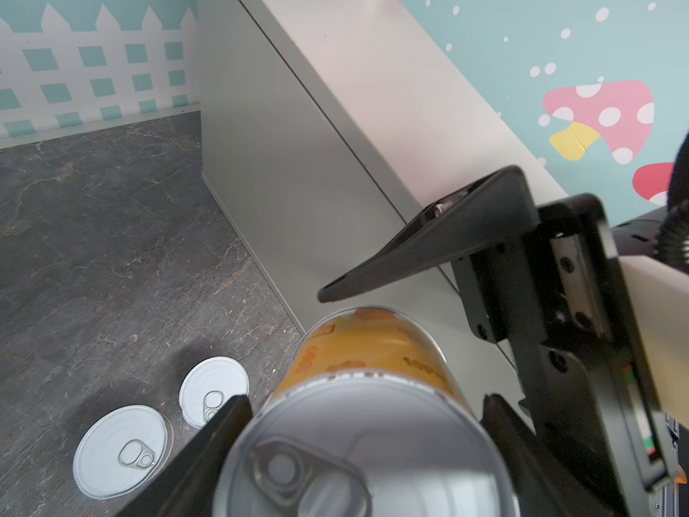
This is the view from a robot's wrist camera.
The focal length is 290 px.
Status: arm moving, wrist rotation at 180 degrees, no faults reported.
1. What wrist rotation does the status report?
180 degrees
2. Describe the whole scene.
A black robotic gripper is at a can with an orange-yellow label and a pull-tab lid. Two more pull-tab cans stand on a dark, marbled surface beside a plain pale cabinet-like block. The wall behind is light blue with a white picket fence design and cartoon mushrooms.
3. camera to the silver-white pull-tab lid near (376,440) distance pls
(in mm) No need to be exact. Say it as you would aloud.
seventy millimetres
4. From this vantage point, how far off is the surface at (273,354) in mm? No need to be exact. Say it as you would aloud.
four hundred sixty-two millimetres
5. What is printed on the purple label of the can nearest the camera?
The label isn't purple; it's orange-yellow.
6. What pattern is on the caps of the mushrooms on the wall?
Spots
